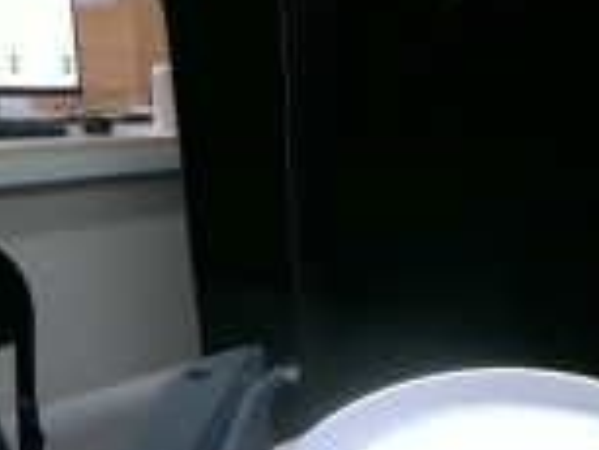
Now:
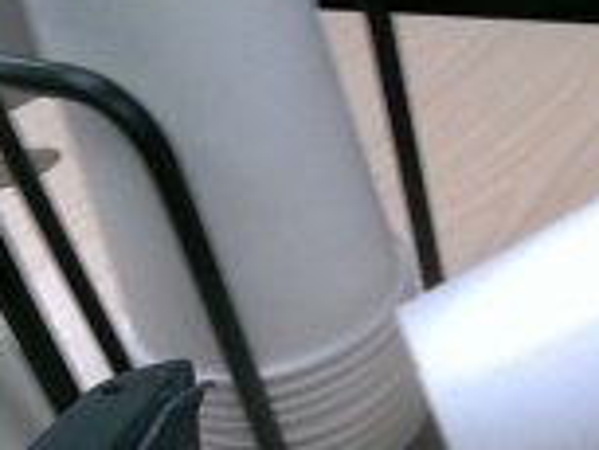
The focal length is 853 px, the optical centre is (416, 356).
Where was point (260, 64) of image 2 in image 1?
out of view
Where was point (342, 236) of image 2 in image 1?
out of view
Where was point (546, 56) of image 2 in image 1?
out of view
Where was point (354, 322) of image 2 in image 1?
out of view
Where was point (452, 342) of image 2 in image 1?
out of view
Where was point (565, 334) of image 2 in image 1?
out of view
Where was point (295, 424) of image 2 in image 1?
out of view
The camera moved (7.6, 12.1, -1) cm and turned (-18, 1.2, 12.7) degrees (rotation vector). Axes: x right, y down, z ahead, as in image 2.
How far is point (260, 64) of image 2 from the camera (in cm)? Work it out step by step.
In image 1: out of view, so can't triangulate
Estimated depth ~ 16.6 cm
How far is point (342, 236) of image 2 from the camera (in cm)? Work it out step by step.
In image 1: out of view, so can't triangulate
Estimated depth ~ 19.4 cm
